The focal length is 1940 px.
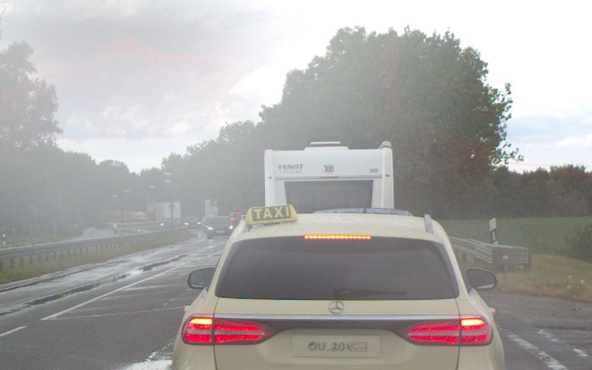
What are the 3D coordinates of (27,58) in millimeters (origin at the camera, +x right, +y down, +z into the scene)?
(-8992, -4205, 65271)

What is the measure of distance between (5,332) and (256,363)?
15.9 meters

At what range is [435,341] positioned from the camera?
9.84m

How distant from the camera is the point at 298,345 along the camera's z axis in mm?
9766

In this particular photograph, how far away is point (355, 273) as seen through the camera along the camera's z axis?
32.7 ft

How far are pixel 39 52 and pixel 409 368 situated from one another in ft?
187

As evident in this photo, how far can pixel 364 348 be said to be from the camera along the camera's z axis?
32.5 feet

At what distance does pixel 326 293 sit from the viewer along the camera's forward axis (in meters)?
9.93

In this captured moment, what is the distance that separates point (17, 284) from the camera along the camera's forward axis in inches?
1871

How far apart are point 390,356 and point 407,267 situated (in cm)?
46

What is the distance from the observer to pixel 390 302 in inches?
390

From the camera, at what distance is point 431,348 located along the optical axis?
9871 mm

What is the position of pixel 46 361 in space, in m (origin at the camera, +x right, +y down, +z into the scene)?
(-2.53, 1.78, 19.77)

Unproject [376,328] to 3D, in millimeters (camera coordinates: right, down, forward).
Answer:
(415, 736, 9959)

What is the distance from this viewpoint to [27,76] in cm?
6319
